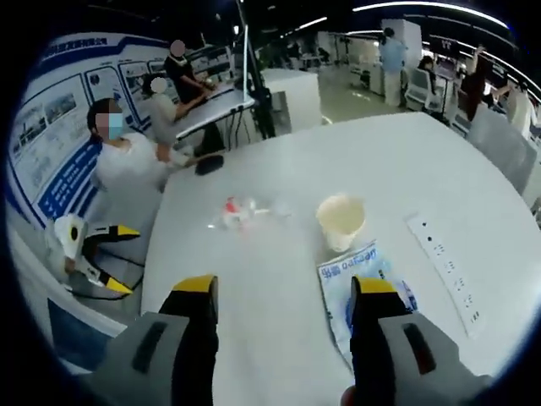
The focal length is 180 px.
Q: Tell which is farther away: the bottle located at x=246, y=211 or the packet located at x=340, y=284.
A: The bottle
Q: Report the point-to-point distance between the bottle located at x=246, y=211 and the packet located at x=340, y=284.
A: Around 19.7 cm
Q: What is the true 3D distance from the cup located at x=340, y=221 to pixel x=400, y=170?
A: Around 27.6 cm
Q: hey which is further back, pixel x=291, y=101 or pixel x=229, y=225
A: Pixel x=291, y=101
Q: Is pixel x=199, y=218 in front of the cup located at x=340, y=221, as seen from the camera? (Y/N)
A: N
Q: need distance pixel x=199, y=218 to pixel x=229, y=225
A: Around 11.3 cm
